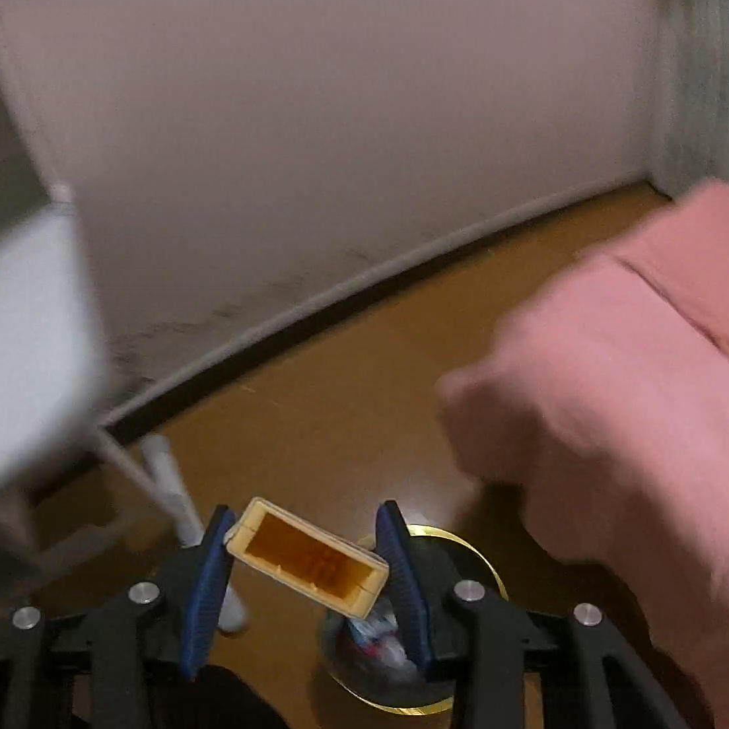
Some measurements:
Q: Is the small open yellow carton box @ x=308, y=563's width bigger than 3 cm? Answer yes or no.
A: no
